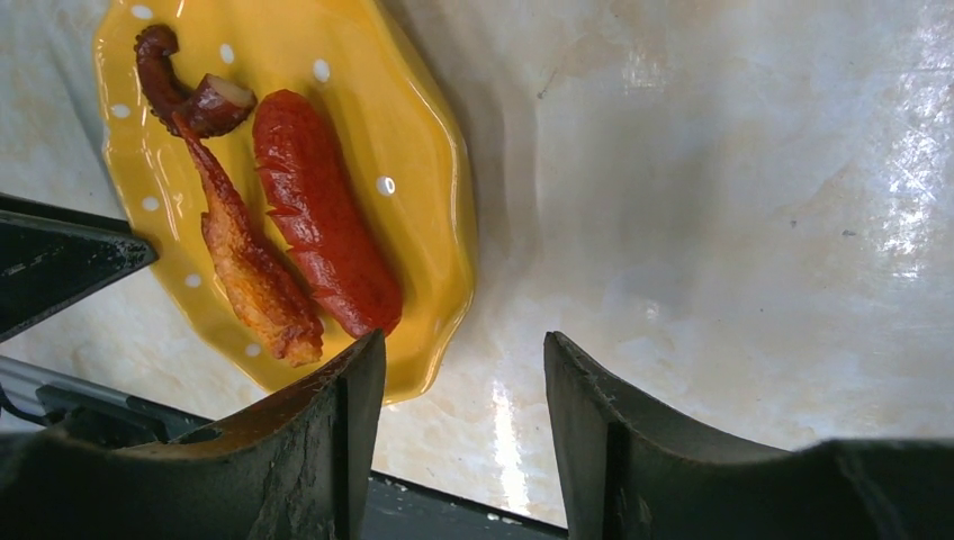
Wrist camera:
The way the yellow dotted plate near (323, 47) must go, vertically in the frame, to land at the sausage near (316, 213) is down.
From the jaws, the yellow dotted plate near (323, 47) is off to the left as seen in the photo.
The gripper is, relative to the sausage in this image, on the right.
